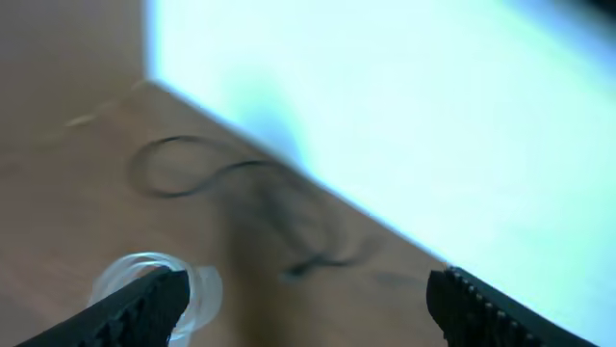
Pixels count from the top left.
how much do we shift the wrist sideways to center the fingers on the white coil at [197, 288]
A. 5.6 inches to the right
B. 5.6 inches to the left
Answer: B.
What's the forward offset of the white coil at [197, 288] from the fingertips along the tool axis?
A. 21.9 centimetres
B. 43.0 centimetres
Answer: A.
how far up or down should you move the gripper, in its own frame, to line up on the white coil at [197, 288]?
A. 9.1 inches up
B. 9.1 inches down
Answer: B.
